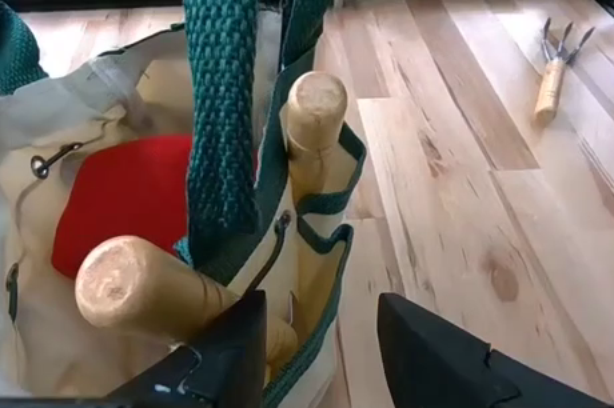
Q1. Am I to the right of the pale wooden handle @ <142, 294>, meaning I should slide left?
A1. yep

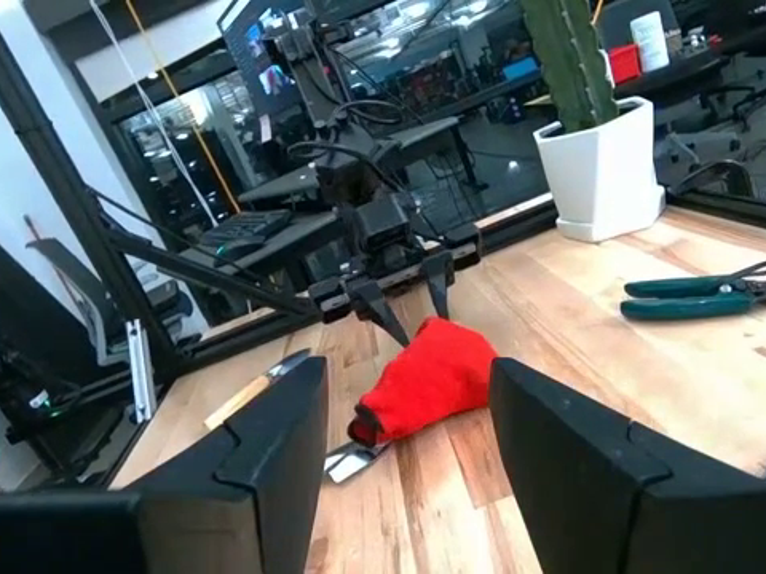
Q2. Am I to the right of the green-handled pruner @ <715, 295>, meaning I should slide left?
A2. nope

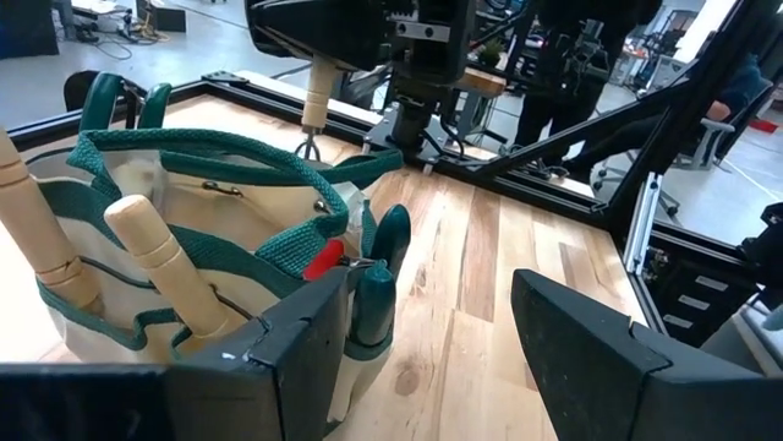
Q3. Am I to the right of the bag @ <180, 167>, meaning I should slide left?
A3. yep

